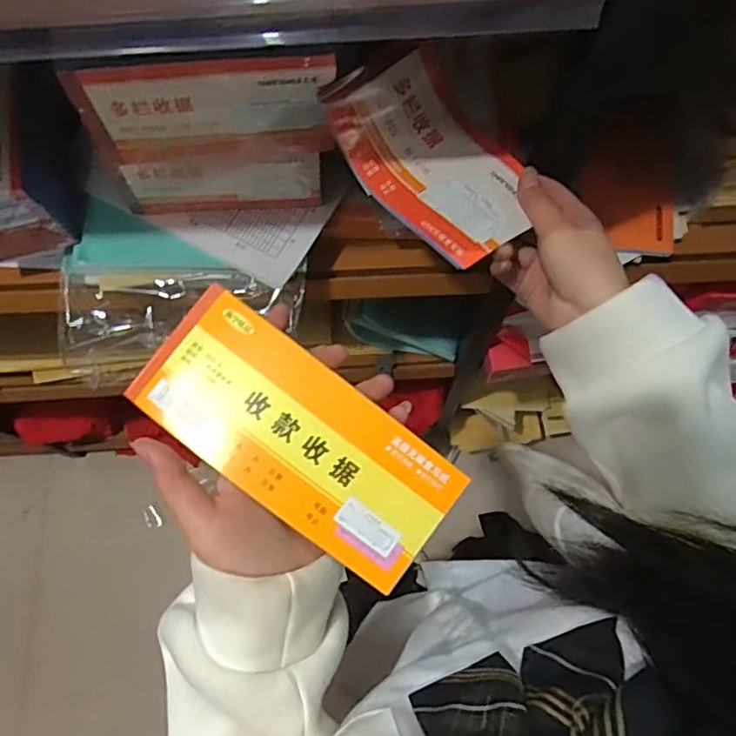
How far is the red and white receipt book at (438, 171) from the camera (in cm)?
40.5
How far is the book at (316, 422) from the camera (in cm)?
30.2
